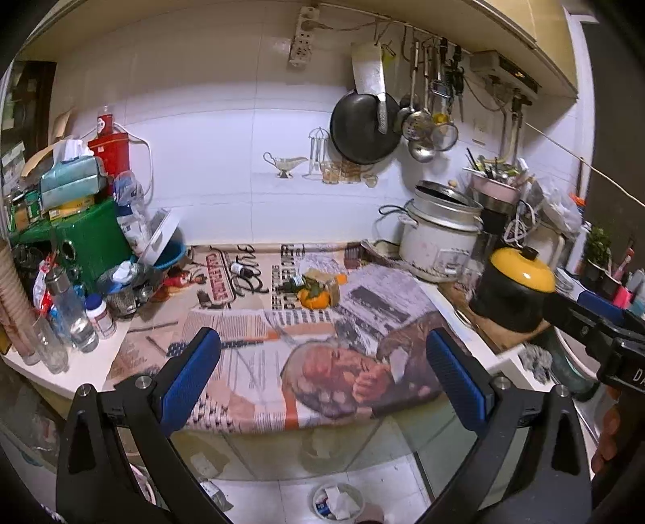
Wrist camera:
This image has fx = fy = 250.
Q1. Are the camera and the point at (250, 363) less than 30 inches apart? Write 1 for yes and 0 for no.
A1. 1

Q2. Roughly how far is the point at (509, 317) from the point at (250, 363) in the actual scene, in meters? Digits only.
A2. 0.618

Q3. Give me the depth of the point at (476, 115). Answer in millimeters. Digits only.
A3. 696

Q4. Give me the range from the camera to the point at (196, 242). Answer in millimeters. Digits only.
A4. 739

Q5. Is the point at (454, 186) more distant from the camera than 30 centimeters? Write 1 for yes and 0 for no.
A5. 1

